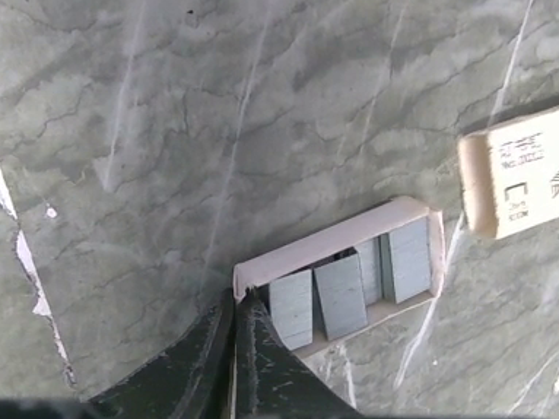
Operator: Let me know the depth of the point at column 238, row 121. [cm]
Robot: 14.0 centimeters
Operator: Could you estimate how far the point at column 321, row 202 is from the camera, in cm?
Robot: 15.7 centimeters
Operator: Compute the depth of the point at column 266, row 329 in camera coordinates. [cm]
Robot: 11.4 centimeters
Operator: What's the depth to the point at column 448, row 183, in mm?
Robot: 172 millimeters
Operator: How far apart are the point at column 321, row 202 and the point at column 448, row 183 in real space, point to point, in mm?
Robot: 42 millimeters
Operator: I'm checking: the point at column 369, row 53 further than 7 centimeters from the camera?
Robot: yep
